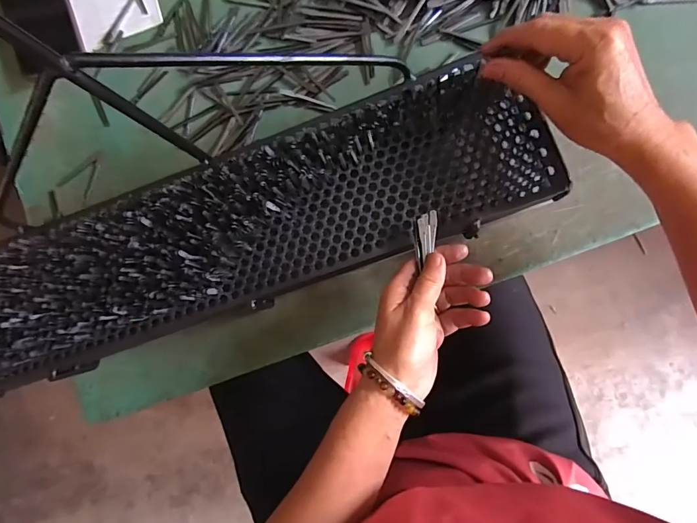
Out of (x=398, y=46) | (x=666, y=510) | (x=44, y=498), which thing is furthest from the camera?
(x=44, y=498)

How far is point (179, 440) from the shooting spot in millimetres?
1093

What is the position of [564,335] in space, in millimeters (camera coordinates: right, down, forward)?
(525, 180, 954)

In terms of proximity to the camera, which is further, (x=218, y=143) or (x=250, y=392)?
(x=250, y=392)

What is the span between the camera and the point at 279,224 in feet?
1.216

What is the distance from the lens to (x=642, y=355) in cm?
96.4

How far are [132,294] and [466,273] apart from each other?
30.0 cm

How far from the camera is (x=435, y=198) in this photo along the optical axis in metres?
0.355

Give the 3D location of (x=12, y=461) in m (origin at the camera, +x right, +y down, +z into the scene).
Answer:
(-0.952, 0.566, 1.152)

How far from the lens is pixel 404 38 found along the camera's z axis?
430 millimetres

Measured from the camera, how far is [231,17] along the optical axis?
46.4 centimetres

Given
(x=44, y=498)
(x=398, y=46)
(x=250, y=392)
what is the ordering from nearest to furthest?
1. (x=398, y=46)
2. (x=250, y=392)
3. (x=44, y=498)

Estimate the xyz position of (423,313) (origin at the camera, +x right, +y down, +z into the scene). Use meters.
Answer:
(0.056, 0.038, 0.293)

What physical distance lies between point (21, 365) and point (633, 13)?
700mm

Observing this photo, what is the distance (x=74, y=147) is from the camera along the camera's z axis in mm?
479

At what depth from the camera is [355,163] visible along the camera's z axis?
14.50 inches

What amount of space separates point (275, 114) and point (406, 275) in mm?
252

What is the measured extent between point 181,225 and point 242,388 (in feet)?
0.811

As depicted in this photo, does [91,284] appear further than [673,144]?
Yes

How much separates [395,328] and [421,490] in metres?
0.115

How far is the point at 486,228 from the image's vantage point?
404mm

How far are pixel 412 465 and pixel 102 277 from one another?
33.5 cm
